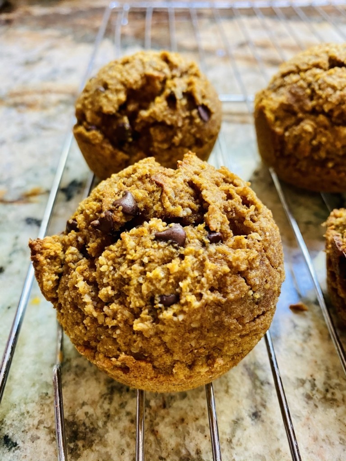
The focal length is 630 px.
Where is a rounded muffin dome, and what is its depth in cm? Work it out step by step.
Location: (165, 274)
Edges: (56, 308), (279, 236)
Span in the image = √((279 − 56)² + (308 − 236)²) = 234 px
Real span ≈ 7.1 cm
Distance = focal length × real span / span in the image = 630 × 7.1 / 234 = 19.1 cm
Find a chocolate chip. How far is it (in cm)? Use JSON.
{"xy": [172, 235], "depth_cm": 18.5}
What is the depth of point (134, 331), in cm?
18.2
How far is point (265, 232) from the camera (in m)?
0.198
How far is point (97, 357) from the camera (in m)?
0.188
